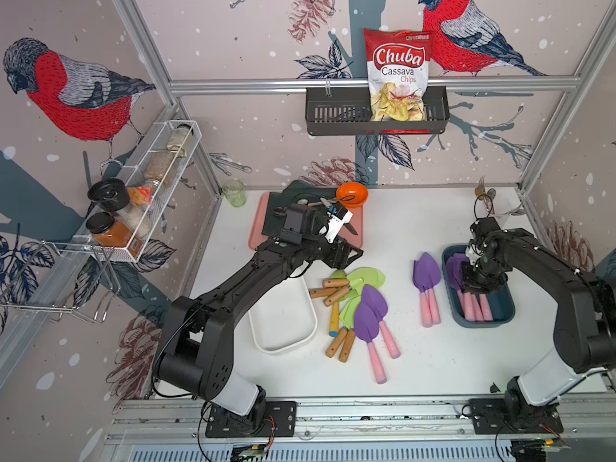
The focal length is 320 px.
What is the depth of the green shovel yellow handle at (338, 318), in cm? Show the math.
Endpoints: (338, 301), (338, 336)
Actual size ≈ 9.6 cm
Apparent size = 336 - 301 = 35 px
Distance = focal length × actual size / apparent size = 320 × 9.6 / 35 = 87.8 cm
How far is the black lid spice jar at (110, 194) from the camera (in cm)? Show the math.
Endpoints: (97, 181), (123, 207)
Actual size ≈ 7.0 cm
Apparent size = √((123 - 97)² + (207 - 181)²) = 37 px
Distance = focal length × actual size / apparent size = 320 × 7.0 / 37 = 60.5 cm
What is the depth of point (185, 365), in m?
0.45
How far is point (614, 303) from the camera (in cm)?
47.3
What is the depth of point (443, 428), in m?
0.74
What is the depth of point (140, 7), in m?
0.80
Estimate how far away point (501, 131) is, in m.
1.13
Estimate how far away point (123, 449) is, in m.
0.72
